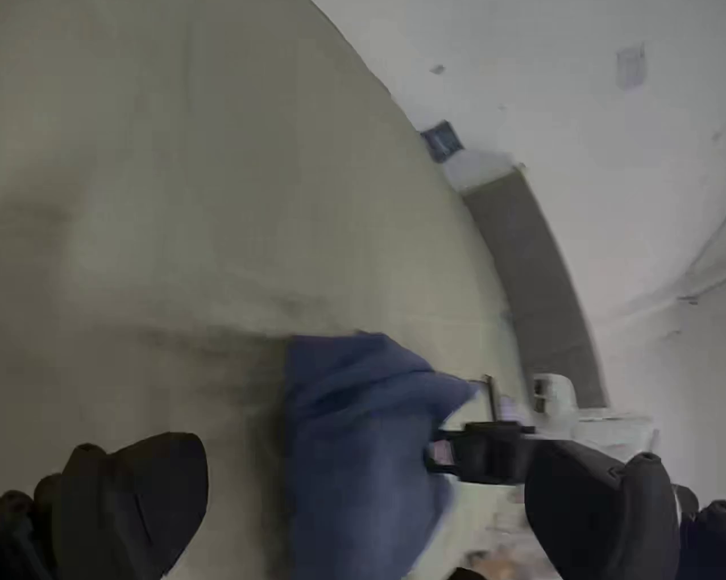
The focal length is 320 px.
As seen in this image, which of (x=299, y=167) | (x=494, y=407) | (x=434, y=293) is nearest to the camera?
(x=299, y=167)

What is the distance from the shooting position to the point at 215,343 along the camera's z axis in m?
0.149

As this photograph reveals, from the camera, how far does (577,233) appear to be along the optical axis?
1.902 metres

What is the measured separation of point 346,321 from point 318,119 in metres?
0.251

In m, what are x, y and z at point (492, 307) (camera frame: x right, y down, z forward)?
(0.374, 0.049, 0.883)

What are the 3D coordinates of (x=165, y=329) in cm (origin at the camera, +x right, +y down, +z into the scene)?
(-8.9, 1.8, 12.8)

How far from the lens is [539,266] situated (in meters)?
1.069

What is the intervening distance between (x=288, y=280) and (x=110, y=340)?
0.407 ft

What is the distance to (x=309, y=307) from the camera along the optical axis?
0.730ft

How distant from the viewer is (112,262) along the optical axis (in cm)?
11.4

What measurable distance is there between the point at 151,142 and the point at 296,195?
128 mm

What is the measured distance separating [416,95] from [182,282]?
1127 mm

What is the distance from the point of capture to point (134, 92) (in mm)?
139

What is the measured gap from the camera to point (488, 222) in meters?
1.244

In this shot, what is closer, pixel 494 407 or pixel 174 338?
pixel 174 338

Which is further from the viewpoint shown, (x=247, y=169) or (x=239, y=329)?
(x=247, y=169)

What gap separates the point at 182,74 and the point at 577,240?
98.01 inches

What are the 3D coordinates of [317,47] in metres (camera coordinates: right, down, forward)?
(-0.084, -0.437, 0.472)

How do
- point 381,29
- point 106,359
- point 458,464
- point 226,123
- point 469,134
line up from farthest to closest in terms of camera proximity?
point 469,134, point 381,29, point 458,464, point 226,123, point 106,359

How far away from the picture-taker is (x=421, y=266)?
18.85 inches

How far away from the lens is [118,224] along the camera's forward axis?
0.120 metres

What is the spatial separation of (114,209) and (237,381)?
105 mm

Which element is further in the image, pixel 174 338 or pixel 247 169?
pixel 247 169
